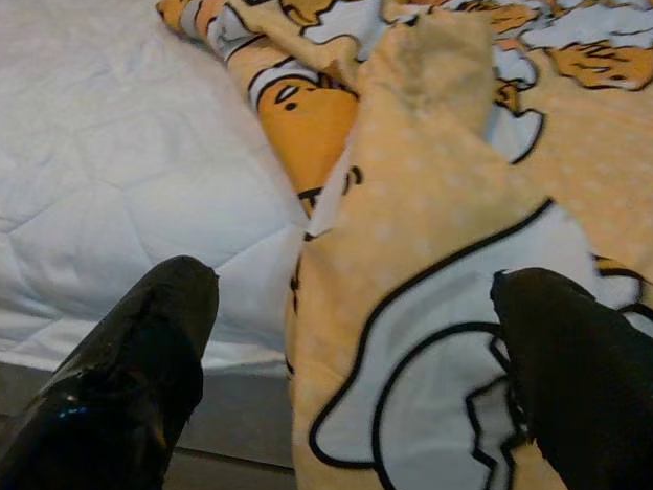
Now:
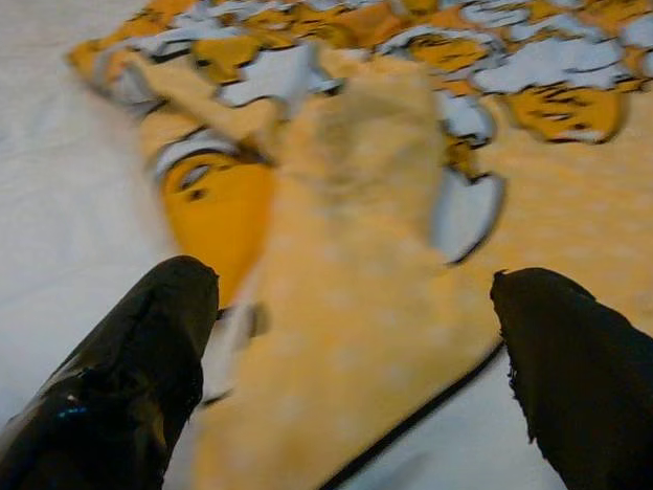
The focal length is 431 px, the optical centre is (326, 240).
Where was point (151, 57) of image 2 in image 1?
[244, 0]
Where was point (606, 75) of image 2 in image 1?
[647, 37]
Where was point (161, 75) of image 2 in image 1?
[254, 15]
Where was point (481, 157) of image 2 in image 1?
[526, 97]
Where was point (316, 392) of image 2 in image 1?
[402, 222]
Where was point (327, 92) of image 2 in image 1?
[405, 23]
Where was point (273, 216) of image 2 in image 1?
[361, 114]
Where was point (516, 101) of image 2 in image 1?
[560, 55]
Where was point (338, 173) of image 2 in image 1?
[412, 86]
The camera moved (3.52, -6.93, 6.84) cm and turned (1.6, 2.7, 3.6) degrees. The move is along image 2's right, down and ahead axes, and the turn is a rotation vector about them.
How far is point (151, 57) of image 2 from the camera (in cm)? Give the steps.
Match in image 1: (244, 0)
Lens distortion: small
Without the rotation = (244, 0) rotated by (-1.6, -2.7, -3.6) degrees = (210, 19)
Parallax in x = 210 - 151 = 59 px
Pixels from centre = 210 - 326 = -116 px
Depth = (focal length * move right - pixels from centre * move ahead) / parallax = (431 * 3.52 - (-116) * 6.84) / 59 = (1517.12 - (-793.44)) / 59 = 2310.56 / 59 = 39.2 cm
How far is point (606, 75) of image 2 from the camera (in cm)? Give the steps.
Match in image 1: (647, 37)
Lens distortion: small
Without the rotation = (647, 37) rotated by (-1.6, -2.7, -3.6) degrees = (600, 40)
Parallax in y = 40 - 75 = -35 px
Pixels from centre = 40 - 240 = -200 px
Depth = (focal length * move down - pixels from centre * move ahead) / parallax = (431 * (-6.93) - (-200) * 6.84) / (-35) = (-2986.83 - (-1368)) / (-35) = -1618.83 / (-35) = 46.3 cm
